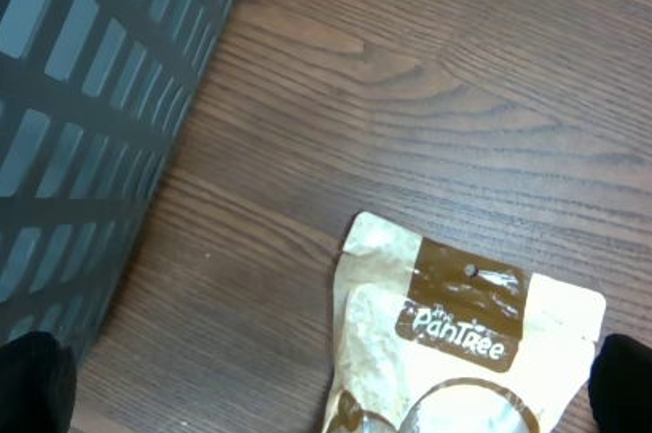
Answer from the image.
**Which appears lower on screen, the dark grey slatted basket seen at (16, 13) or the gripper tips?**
the gripper tips

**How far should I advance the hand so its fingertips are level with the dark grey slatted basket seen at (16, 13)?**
approximately 5.8 cm

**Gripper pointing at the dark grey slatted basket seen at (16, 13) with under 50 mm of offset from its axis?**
no

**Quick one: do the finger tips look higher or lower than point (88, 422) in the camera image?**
higher

